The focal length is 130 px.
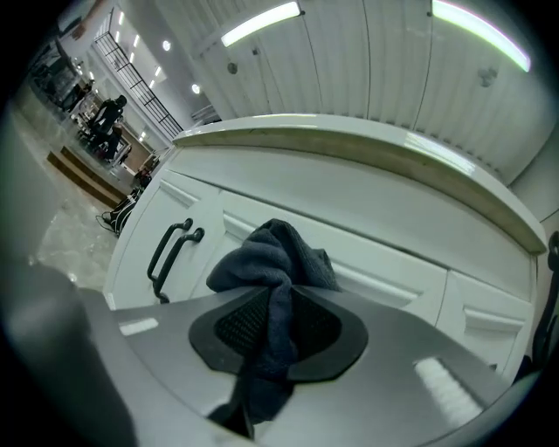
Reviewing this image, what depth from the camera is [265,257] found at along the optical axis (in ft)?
0.33

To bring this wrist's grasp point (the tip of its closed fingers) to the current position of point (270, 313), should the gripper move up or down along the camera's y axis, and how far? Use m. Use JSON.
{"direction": "down", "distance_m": 0.022}

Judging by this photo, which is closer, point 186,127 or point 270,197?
point 270,197

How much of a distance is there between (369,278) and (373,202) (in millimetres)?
72

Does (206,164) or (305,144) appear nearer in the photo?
(305,144)

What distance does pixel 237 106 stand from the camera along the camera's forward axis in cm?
211.4

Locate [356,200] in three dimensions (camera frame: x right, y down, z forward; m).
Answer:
(0.076, -0.020, 0.121)

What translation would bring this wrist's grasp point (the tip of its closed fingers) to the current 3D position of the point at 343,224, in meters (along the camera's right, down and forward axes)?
(0.065, -0.049, 0.008)

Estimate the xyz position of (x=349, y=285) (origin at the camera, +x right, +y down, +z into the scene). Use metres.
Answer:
(0.056, 0.054, 0.093)

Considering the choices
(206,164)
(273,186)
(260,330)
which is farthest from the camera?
(206,164)

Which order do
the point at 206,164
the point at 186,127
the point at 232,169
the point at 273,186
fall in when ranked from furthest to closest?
the point at 186,127, the point at 206,164, the point at 232,169, the point at 273,186

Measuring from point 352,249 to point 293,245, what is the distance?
5.2 cm

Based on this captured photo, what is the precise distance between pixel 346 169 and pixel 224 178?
170 millimetres

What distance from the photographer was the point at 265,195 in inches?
5.94

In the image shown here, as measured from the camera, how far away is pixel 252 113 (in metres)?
2.21

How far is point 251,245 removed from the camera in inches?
4.07

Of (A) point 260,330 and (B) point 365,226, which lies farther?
(B) point 365,226

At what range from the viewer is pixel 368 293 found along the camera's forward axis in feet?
0.28

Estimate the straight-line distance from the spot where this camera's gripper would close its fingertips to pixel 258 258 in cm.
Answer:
2.6

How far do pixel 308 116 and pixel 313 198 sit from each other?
12.2cm

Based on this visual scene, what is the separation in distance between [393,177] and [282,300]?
0.561ft

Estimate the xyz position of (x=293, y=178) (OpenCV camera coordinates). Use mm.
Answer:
(14, -50, 152)

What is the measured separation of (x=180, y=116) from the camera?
398.2cm

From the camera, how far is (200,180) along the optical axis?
0.673 feet

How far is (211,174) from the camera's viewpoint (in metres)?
0.20

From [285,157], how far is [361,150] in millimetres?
97

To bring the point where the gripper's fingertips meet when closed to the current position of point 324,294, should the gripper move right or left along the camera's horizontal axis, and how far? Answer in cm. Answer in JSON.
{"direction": "right", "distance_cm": 3.6}
